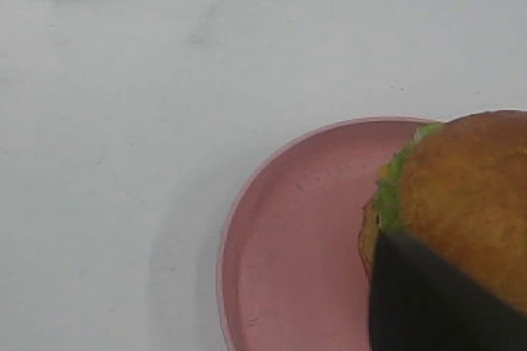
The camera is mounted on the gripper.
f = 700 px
Side offset from my fingertips to the burger at <509, 216> (cm)? Roughly is fine. -> right: 14
After going 30 centimeters forward, am I still short of the pink plate at <298, 279>? Return a boolean. -> false
Would the gripper have to move left or right to meet the pink plate at <298, 279>? -> right
I need the approach-axis distance from the fingertips to the burger at <509, 216>. [cm] Roughly is fine. -> 15
